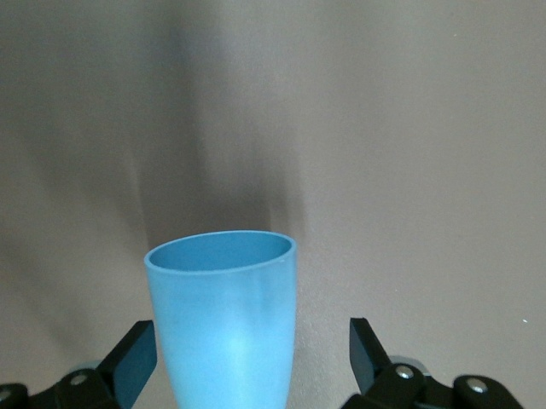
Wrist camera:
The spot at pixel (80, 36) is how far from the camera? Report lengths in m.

0.193 metres

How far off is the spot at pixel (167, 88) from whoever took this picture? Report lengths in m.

0.200 metres

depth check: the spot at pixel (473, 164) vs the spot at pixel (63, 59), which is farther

the spot at pixel (473, 164)

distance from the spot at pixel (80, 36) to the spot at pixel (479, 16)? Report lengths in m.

0.257 metres

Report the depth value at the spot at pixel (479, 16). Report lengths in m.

0.221 metres

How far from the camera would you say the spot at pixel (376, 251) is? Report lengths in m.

0.223 metres

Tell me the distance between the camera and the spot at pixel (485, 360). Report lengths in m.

0.241 metres

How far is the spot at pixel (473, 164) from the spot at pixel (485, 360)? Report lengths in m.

0.145 metres

